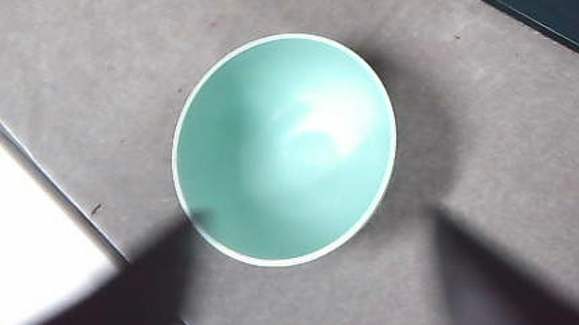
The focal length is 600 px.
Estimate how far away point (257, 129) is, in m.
0.361
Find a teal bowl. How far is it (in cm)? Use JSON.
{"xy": [284, 149], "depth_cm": 36.2}
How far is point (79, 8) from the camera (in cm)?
44.8
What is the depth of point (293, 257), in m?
0.285
